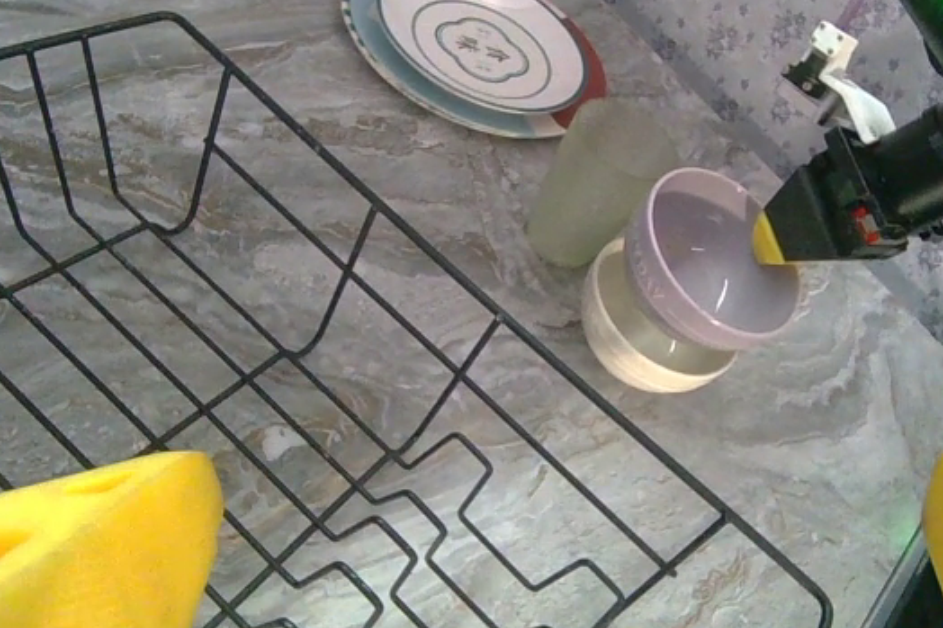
> Measured from the lavender bowl at 715,283, is the pale green cup at 598,180 up or down in the camera frame?
Up
> Straight-line check: does the cream bowl at 652,344 lie within 0.2m of the fingertips?
No
> Does forward motion of 0.45m put the gripper's fingertips on the near side of the point level with the lavender bowl at 715,283?
No
> If the robot moves its gripper to the right, does the gripper move toward the pale green cup at 598,180?
Yes
> Is the lavender bowl at 715,283 offset to the left relative to the end effector?
No
